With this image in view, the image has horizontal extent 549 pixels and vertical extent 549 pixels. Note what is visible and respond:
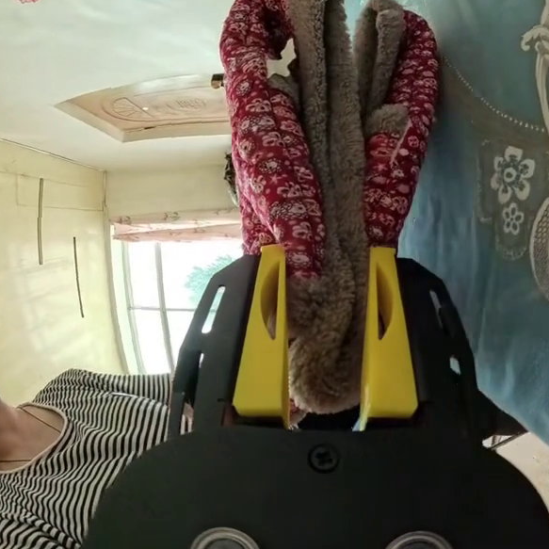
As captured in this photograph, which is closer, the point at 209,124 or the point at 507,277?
the point at 507,277

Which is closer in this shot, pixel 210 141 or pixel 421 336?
pixel 421 336

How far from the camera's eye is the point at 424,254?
247 mm

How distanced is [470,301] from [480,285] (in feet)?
0.060

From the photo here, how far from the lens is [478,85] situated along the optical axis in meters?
0.133

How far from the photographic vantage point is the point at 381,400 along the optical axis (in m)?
0.060

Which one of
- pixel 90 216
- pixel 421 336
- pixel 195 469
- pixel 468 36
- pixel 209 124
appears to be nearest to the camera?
pixel 195 469

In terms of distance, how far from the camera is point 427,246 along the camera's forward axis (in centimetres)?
24.1

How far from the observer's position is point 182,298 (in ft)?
13.548

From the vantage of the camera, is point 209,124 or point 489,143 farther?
point 209,124

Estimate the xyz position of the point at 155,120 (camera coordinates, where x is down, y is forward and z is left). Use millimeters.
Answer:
(-1454, 2208, 1225)

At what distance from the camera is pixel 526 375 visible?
110 millimetres

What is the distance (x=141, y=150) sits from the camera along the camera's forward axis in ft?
9.565

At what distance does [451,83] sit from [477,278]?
0.185m

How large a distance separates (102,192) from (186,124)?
2.255 m

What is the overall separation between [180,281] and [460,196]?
4.239 meters

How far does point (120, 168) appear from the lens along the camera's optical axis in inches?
139.43

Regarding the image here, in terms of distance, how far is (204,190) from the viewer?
371.3cm

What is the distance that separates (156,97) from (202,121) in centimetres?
64.1

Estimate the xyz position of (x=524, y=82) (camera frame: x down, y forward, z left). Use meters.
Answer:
(-0.126, 0.088, -0.158)

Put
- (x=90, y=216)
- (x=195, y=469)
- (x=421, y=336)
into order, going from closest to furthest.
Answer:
(x=195, y=469) < (x=421, y=336) < (x=90, y=216)

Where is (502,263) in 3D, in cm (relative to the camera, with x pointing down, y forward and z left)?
(-0.5, 13.8, -15.8)

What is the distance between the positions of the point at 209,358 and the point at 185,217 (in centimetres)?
397.1
